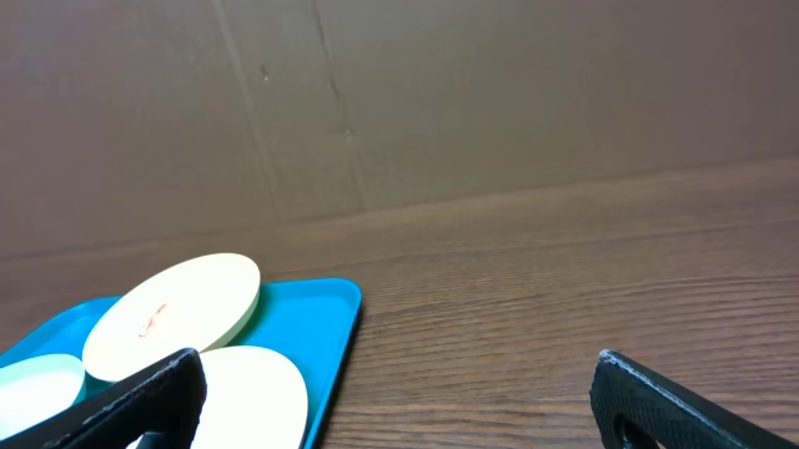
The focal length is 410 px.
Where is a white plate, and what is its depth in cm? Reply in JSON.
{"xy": [187, 309], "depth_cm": 46.8}
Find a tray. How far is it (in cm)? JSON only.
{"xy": [306, 316], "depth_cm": 42.3}
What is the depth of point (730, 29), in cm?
47.3
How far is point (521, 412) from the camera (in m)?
0.277
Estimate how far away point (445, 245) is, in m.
0.500
